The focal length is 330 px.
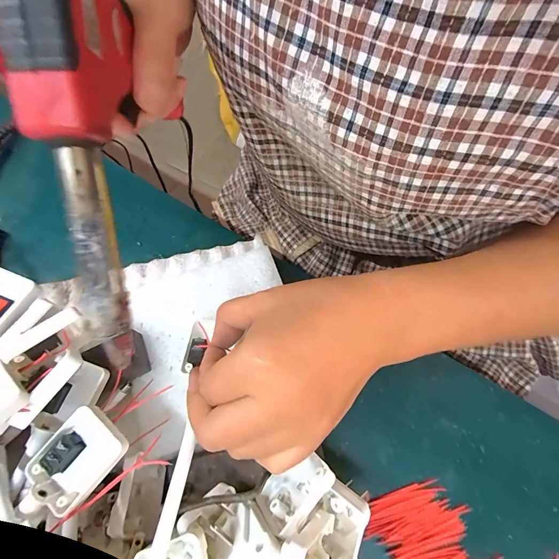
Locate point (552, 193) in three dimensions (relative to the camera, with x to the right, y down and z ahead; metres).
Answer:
(0.125, -0.039, 0.150)

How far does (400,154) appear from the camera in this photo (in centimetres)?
14.8

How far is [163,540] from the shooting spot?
169mm

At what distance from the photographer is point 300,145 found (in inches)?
7.44

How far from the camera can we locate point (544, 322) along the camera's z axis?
0.196 m

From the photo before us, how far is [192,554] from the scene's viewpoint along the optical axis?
175mm

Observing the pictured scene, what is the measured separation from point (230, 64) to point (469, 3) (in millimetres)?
118

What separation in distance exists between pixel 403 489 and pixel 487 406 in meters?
0.092

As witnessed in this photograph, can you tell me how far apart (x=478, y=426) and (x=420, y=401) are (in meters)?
0.045

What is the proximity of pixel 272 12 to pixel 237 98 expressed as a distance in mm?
63

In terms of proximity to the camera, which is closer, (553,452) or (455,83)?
(455,83)

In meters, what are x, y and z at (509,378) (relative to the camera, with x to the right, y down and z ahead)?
(0.241, 0.103, 0.341)

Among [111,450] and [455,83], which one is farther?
[111,450]

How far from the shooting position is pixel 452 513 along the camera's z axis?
23.0 cm

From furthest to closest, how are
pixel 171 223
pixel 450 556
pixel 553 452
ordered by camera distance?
pixel 171 223, pixel 553 452, pixel 450 556

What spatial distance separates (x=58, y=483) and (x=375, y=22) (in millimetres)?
278

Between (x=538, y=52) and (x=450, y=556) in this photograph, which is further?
(x=450, y=556)

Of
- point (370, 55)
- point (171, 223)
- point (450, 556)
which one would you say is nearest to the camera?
point (370, 55)

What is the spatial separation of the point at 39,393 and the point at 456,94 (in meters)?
0.253

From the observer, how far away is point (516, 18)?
0.108 m

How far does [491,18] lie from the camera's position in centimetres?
10.8

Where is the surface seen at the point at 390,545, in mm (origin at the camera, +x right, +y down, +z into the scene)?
(77, 184, 225)

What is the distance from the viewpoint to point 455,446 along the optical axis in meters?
0.246
